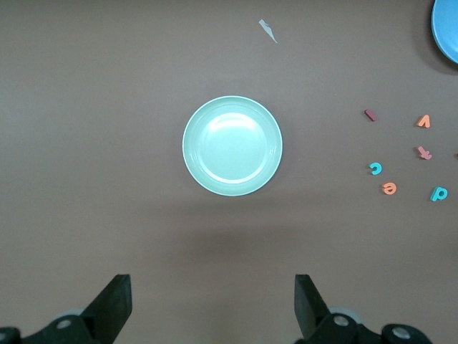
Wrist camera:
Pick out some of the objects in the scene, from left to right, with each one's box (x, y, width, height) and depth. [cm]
- mint green plate: [182, 96, 101, 100]; 56.4 cm
- blue plastic letter: [369, 162, 13, 14]; 56.5 cm
- orange plastic letter: [382, 182, 14, 13]; 57.0 cm
- orange plastic letter: [417, 115, 13, 13]; 55.0 cm
- blue plastic letter: [430, 186, 18, 15]; 56.9 cm

